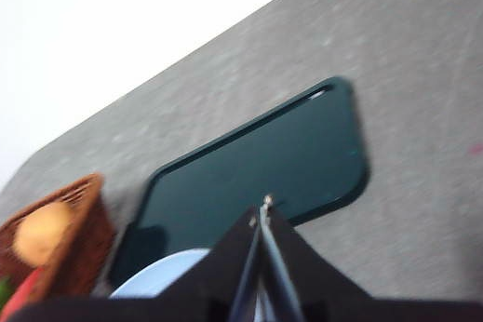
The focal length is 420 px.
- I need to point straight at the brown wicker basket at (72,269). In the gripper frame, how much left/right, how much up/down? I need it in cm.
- left: 16.9 centimeters and down: 17.6 centimeters
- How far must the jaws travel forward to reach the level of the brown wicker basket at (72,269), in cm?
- around 20.5 centimeters
